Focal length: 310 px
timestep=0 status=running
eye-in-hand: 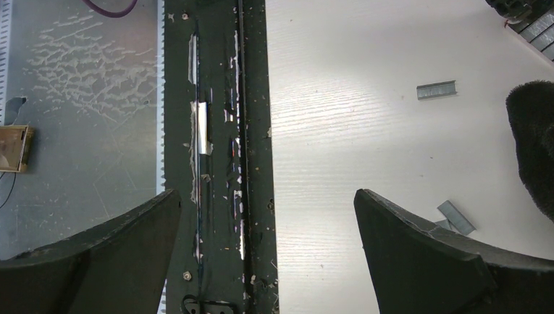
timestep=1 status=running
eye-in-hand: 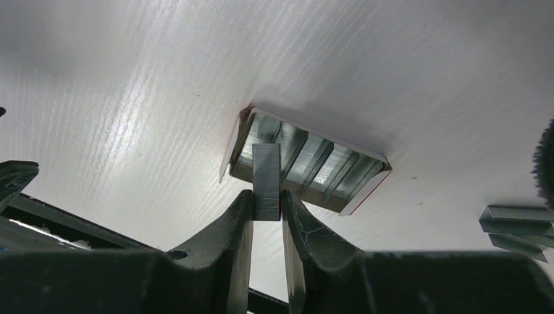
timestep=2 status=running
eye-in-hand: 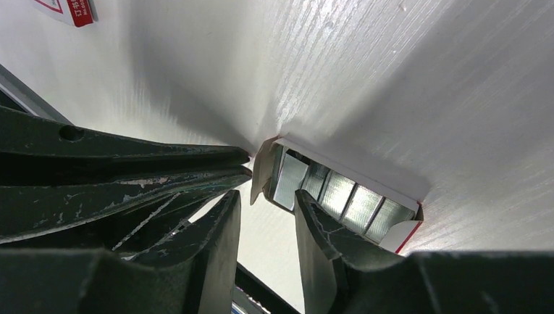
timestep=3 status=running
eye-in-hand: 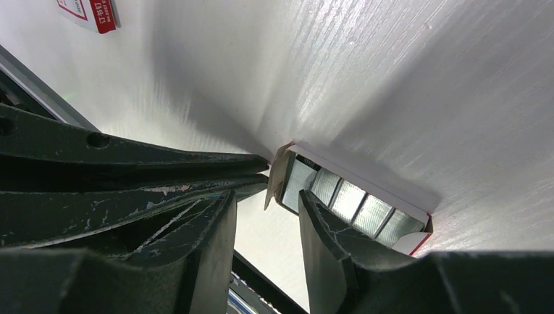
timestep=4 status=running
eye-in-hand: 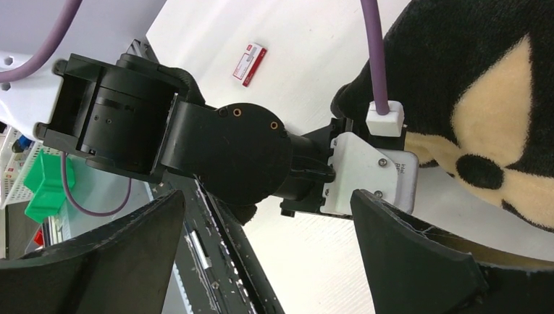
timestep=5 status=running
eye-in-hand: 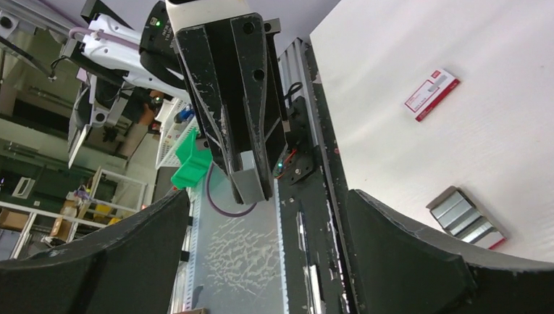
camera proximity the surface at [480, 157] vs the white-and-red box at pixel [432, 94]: The surface at [480, 157].
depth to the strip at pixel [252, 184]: 182 millimeters.
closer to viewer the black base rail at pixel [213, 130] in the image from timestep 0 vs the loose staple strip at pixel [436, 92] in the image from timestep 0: The loose staple strip.
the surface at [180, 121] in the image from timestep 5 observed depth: 1171 millimeters.
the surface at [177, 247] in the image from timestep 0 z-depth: 396 millimeters.
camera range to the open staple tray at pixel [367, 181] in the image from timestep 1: 154 millimeters.
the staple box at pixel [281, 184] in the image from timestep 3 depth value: 165 millimeters.
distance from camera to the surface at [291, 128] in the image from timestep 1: 145 millimeters.
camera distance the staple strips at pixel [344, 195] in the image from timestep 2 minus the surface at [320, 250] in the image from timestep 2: 60 millimeters.
